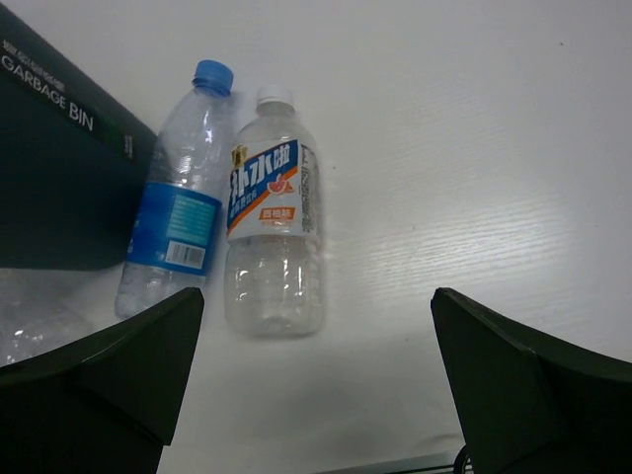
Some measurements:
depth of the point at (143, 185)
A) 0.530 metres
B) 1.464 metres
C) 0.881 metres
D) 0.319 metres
D) 0.319 metres
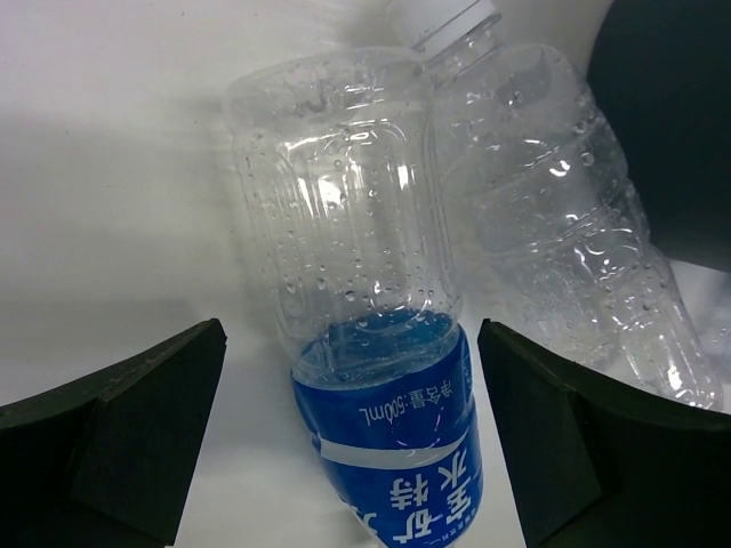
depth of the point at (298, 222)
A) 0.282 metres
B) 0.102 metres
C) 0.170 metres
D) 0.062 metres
C) 0.170 metres
